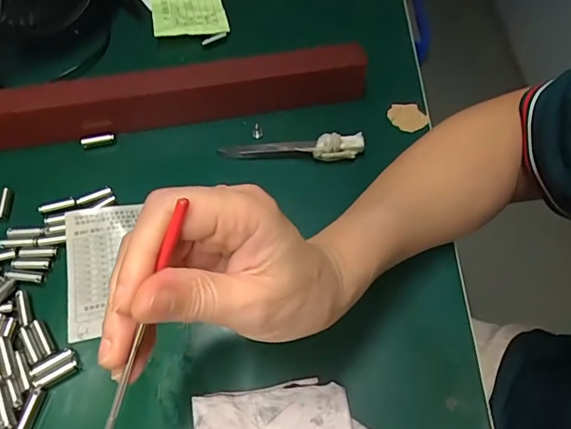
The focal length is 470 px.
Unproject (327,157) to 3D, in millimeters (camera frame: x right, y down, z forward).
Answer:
(31, -42, 345)

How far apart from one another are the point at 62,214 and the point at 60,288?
0.052 metres

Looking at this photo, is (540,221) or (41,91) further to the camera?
(540,221)

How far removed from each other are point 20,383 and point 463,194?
0.915 ft

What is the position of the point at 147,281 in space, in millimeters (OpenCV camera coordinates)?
(-47, 23, 157)

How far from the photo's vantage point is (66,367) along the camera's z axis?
270mm

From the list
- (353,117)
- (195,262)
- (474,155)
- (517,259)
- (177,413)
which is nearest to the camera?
(195,262)

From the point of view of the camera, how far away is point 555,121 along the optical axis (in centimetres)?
26.5

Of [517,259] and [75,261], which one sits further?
[517,259]

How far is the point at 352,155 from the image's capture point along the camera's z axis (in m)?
0.347

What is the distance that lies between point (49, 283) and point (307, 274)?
194mm

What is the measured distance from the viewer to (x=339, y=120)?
1.249 ft

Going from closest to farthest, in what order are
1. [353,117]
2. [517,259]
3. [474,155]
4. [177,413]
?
[177,413] < [474,155] < [353,117] < [517,259]

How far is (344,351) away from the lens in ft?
0.927

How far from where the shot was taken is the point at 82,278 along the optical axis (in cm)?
30.3

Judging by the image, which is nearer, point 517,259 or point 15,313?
point 15,313

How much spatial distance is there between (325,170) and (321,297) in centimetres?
16.4

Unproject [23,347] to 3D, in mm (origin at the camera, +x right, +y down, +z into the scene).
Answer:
(-155, 79, 276)

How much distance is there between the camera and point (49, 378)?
0.267 m

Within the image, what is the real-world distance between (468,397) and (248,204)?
180mm

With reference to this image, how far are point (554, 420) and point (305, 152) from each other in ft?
0.853

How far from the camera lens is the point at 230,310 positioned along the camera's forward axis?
0.575 ft

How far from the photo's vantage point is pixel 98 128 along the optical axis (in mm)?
362
